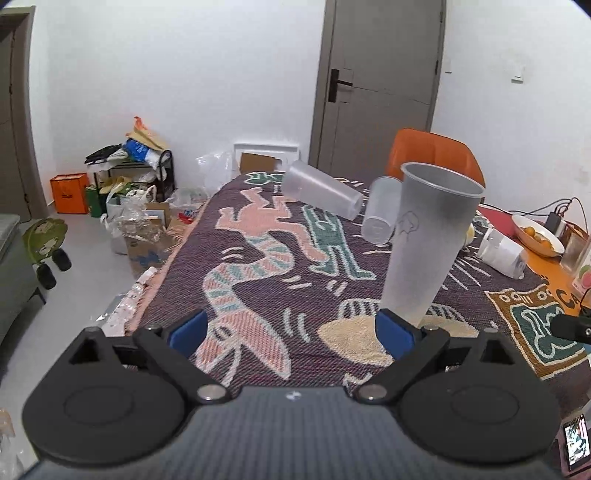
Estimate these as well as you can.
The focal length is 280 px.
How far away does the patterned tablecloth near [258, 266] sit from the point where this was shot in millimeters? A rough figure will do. About 369 mm.
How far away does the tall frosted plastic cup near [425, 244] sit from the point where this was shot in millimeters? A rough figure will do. About 224 mm.
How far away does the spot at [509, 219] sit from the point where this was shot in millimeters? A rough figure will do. About 667 mm.
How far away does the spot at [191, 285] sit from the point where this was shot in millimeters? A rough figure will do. About 325 mm.
